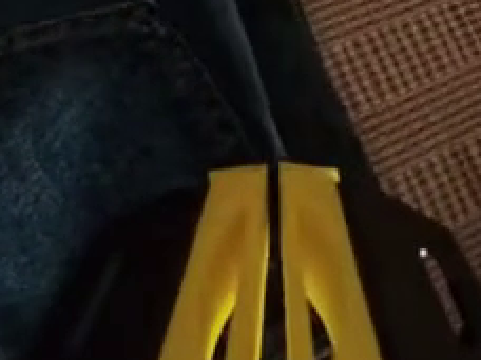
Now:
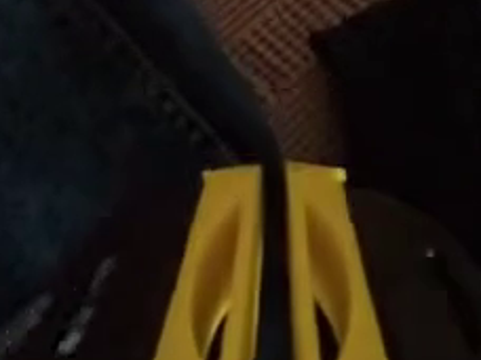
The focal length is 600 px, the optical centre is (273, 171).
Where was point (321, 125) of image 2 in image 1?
out of view
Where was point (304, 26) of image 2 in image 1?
out of view
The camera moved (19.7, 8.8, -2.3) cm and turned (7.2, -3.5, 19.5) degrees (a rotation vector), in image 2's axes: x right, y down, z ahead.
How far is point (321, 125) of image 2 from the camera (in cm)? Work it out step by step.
Same point in image 1: out of view, so can't triangulate
Estimated depth ~ 44.7 cm
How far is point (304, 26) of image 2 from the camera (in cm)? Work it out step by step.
Same point in image 1: out of view, so can't triangulate
Estimated depth ~ 47.8 cm
